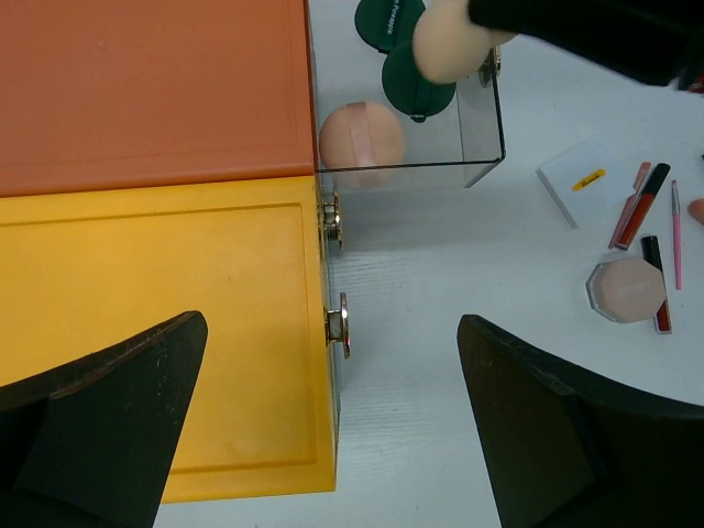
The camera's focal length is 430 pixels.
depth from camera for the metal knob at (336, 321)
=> 252 mm.
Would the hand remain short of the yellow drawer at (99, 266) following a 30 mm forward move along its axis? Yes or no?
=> Yes.
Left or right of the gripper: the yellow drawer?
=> Left.
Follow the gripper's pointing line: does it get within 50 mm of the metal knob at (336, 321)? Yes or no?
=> No.
